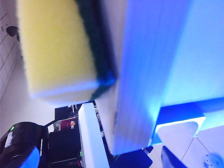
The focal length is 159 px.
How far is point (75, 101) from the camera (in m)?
0.08
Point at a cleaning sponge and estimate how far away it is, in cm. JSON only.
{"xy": [58, 52], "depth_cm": 6.1}
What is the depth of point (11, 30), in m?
1.37
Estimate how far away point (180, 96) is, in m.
0.09
